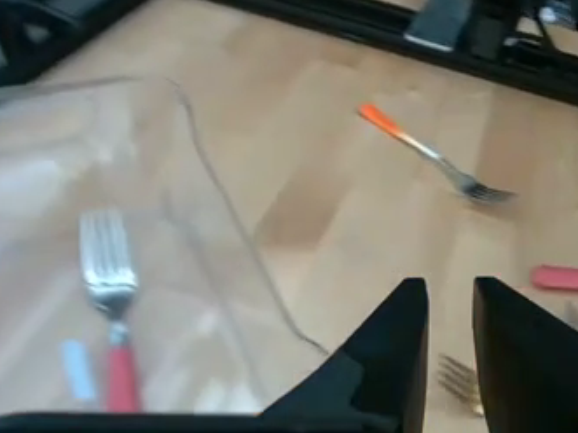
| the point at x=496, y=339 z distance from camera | 8.2 cm. |
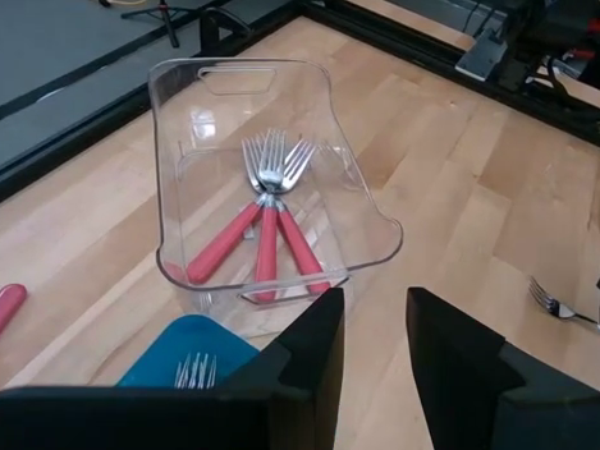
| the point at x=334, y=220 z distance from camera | 43.6 cm. |
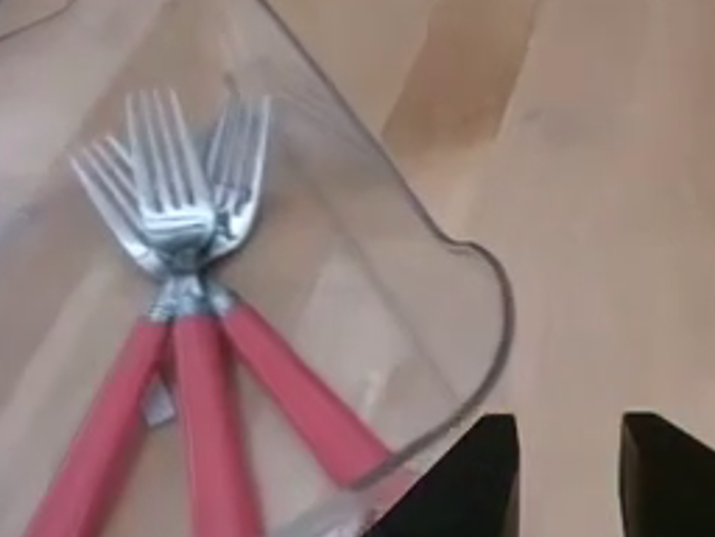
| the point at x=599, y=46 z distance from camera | 37.6 cm. |
